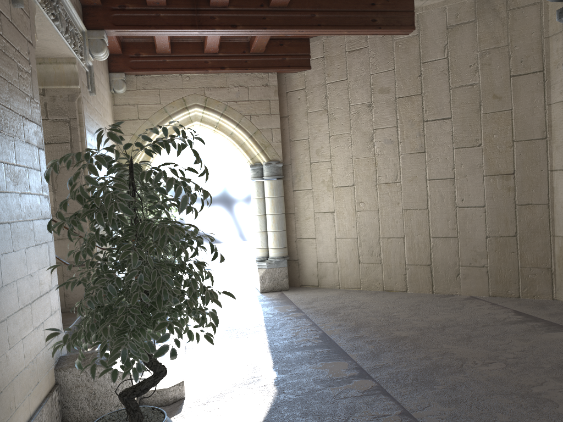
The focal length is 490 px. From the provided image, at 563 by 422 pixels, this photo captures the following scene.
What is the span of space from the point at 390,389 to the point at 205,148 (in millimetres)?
5991

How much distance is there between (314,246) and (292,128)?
166cm

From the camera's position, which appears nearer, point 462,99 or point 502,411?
point 502,411

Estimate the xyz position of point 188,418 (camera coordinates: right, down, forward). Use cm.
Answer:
(-55, 109, 288)

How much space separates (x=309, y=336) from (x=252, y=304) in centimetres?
166

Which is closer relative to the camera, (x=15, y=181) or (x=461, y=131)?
(x=15, y=181)

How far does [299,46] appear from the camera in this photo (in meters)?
6.40

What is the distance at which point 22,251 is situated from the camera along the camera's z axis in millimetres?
2372

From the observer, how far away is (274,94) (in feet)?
21.3

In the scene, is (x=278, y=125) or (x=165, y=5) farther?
(x=278, y=125)

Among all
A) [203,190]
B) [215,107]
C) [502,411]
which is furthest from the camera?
[215,107]

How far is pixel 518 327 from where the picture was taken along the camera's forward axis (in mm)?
4251

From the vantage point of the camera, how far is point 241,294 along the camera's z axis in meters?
6.59

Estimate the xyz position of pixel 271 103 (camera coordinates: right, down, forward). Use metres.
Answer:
(-0.14, -1.74, 6.50)

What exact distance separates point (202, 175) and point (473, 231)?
416 centimetres

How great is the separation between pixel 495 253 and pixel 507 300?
0.53 meters

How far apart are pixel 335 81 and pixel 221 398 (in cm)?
449

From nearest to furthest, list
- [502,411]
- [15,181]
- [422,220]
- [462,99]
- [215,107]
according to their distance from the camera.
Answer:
[15,181], [502,411], [462,99], [422,220], [215,107]

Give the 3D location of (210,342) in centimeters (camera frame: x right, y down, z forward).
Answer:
(-32, 49, 219)

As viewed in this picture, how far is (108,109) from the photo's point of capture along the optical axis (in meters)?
5.69

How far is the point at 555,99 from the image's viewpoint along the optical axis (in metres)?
4.91

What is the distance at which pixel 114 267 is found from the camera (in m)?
2.08

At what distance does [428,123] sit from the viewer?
567cm
